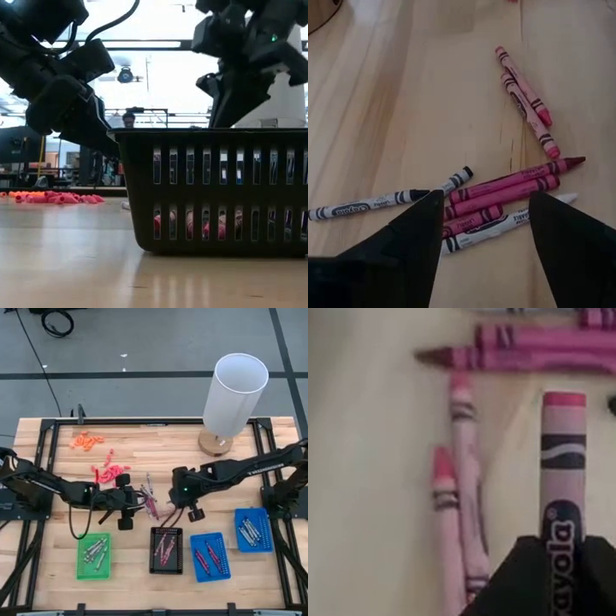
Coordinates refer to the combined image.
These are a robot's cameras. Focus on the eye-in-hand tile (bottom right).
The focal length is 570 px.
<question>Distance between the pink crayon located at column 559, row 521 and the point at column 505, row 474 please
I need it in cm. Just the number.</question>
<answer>11</answer>
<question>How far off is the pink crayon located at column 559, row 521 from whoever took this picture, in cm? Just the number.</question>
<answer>10</answer>
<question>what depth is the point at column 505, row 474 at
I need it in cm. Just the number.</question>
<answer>21</answer>
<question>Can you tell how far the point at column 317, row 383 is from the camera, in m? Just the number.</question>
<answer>0.21</answer>
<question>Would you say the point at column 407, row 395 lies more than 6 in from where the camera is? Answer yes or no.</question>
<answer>yes</answer>
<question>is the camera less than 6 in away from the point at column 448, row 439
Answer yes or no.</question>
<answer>no</answer>
